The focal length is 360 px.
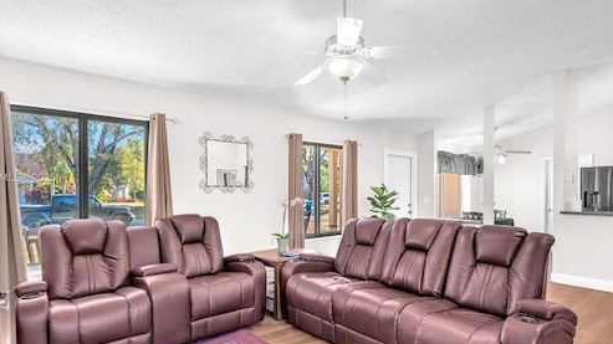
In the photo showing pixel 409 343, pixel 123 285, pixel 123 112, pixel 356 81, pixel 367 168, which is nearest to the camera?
pixel 409 343

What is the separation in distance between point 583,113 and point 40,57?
29.1 ft

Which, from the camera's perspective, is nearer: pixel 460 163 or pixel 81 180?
pixel 81 180

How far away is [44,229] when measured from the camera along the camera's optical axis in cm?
289

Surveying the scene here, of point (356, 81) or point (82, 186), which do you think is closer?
point (82, 186)

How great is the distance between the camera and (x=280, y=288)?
351 cm

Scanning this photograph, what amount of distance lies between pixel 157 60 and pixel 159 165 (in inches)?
44.5

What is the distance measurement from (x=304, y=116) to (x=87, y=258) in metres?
3.51

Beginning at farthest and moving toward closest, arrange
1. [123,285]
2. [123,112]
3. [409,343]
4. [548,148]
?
[548,148] > [123,112] > [123,285] > [409,343]

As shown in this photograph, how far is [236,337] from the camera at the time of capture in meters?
3.11

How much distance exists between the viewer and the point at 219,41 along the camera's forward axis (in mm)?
3104

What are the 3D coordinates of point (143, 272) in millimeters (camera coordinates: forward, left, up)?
(3008, 1392, -859)

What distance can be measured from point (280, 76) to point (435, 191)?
4744 millimetres

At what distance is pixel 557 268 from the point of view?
5077 millimetres

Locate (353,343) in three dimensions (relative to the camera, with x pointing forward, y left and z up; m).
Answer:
(2.79, -0.36, -1.34)

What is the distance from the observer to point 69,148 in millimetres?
3505

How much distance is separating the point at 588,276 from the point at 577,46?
2.96m

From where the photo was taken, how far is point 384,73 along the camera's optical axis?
4236mm

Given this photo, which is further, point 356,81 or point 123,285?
point 356,81

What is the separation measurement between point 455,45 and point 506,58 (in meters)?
0.89

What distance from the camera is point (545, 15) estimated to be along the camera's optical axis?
323cm

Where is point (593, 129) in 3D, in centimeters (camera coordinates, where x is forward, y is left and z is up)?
(717, -554, 81)

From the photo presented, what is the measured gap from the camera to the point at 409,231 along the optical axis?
10.7 feet
